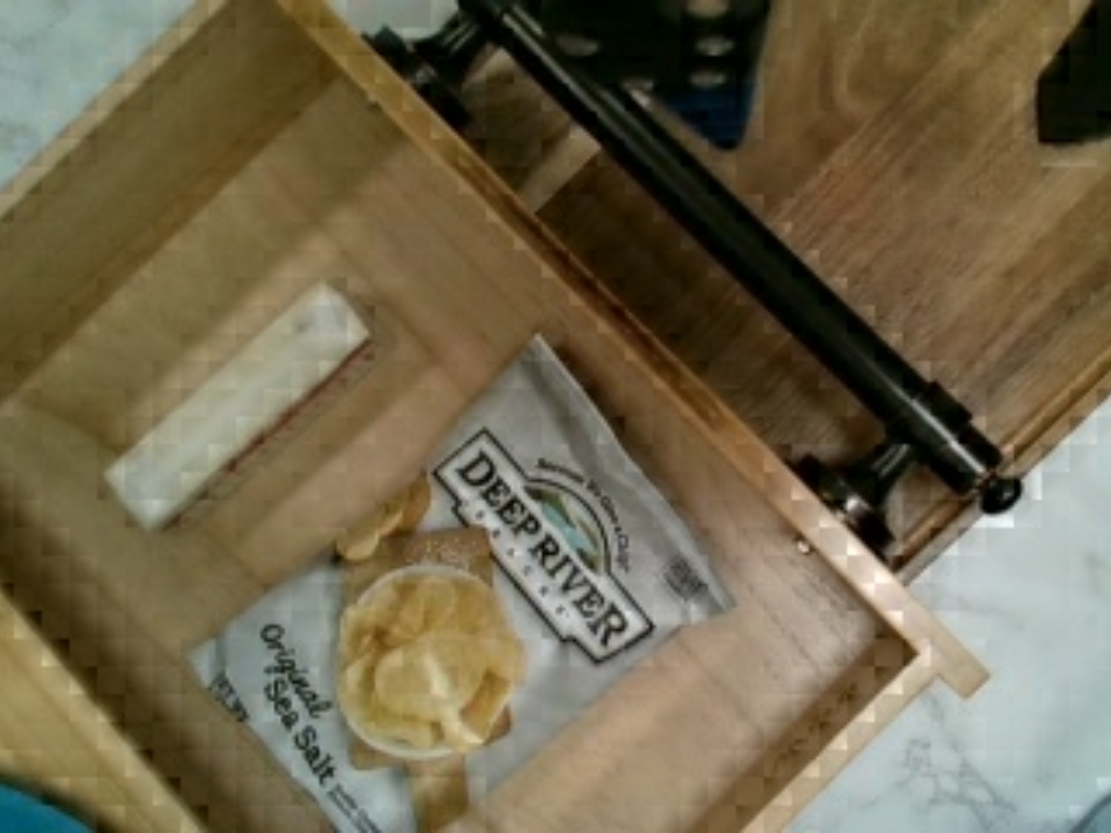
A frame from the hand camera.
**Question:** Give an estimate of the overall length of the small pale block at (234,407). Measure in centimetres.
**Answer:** 11.7 cm

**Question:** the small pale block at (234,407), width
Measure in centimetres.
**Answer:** 3.0 cm

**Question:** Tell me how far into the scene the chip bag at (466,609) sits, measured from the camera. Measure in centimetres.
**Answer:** 39.8 cm

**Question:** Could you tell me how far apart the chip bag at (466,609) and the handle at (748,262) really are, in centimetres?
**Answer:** 16.4 cm

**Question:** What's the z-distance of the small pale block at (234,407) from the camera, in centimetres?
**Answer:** 41.8 cm

